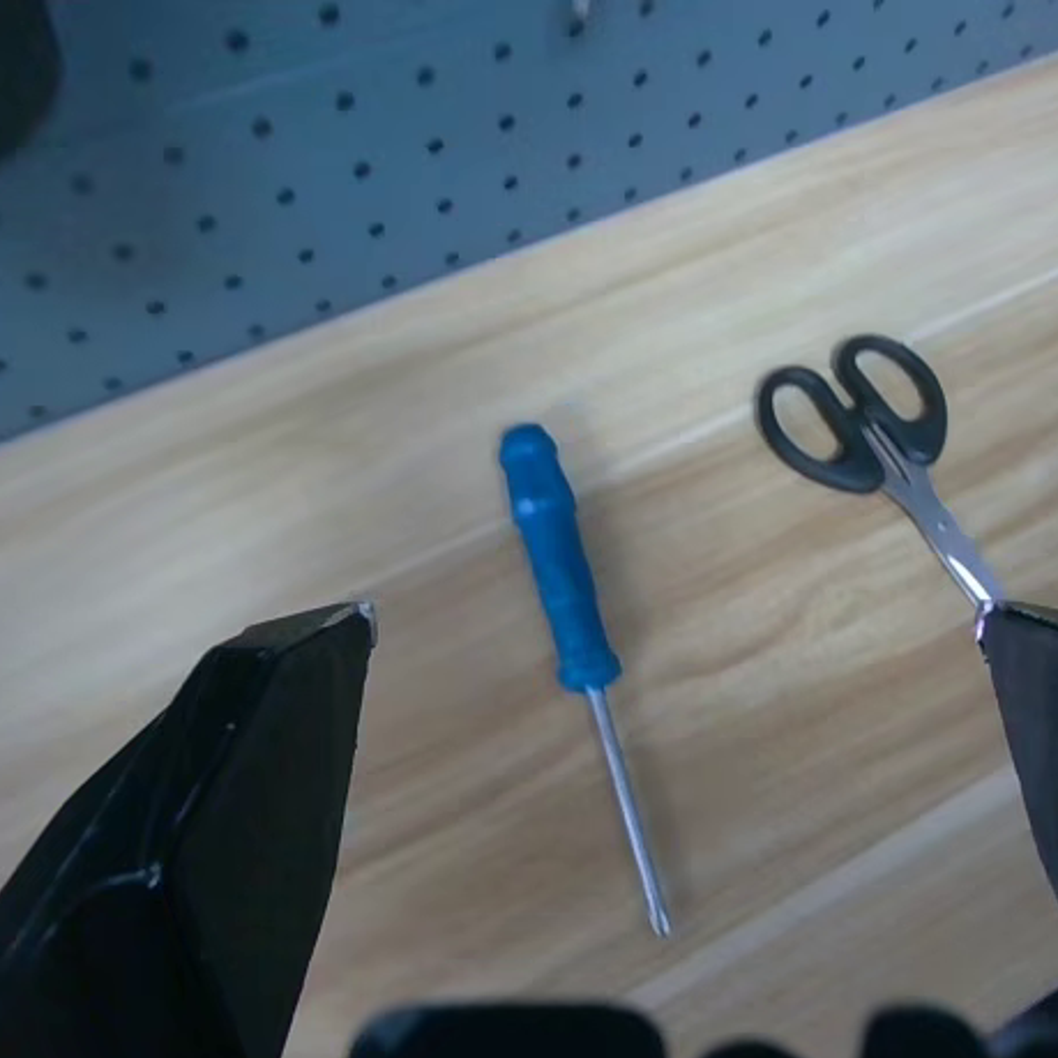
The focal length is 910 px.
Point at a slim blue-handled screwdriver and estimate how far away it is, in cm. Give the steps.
Pixel: (542, 501)
Endpoints: (521, 428), (664, 936)
Apparent span = √((664 - 521)² + (936 - 428)²) = 528 px
Physical span ≈ 15.5 cm
Depth = focal length × physical span / apparent span = 910 × 15.5 / 528 = 26.7 cm
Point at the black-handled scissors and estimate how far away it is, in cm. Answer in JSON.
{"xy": [886, 455], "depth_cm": 30.7}
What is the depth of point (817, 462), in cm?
30.3
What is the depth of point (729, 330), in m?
0.335
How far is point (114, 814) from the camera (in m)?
0.064
